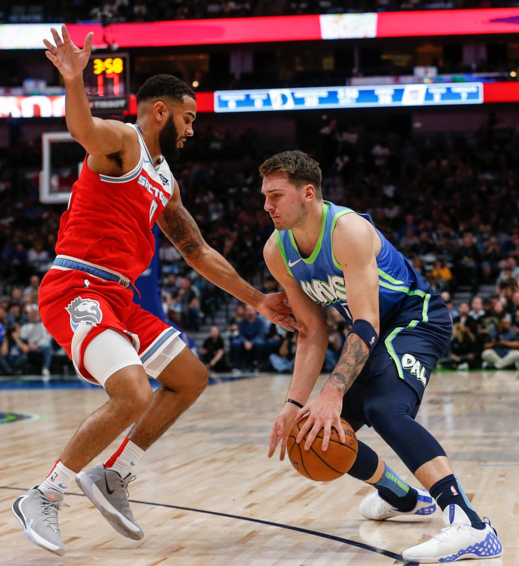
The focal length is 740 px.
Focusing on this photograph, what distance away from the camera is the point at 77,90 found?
317cm

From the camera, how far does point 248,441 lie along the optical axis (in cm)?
667

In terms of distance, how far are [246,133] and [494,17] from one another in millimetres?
8130

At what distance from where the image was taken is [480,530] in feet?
10.4

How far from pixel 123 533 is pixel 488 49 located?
24016mm

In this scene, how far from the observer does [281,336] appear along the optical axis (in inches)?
536

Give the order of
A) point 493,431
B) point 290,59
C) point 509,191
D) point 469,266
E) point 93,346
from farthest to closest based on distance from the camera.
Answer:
1. point 290,59
2. point 509,191
3. point 469,266
4. point 493,431
5. point 93,346

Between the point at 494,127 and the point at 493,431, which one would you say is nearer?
the point at 493,431

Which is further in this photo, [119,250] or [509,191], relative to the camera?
[509,191]

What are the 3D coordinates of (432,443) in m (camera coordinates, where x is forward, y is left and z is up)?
(3.26, -0.76, -0.71)

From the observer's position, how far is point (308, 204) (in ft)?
11.6

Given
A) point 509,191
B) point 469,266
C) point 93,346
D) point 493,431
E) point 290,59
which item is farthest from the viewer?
point 290,59

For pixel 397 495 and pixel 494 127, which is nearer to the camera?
pixel 397 495

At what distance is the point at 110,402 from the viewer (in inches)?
132

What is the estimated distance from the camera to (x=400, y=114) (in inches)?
960

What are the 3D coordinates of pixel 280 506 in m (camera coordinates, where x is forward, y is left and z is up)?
(4.25, -0.12, -1.28)

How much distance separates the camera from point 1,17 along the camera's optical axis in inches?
869

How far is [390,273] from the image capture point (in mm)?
3709

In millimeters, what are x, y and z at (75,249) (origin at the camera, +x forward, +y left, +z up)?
(3617, 898, 161)

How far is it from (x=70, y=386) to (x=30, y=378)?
1.74 m

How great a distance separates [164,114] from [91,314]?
1.10m

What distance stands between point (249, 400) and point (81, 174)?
6.48 metres

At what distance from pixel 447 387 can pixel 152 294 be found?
457 centimetres
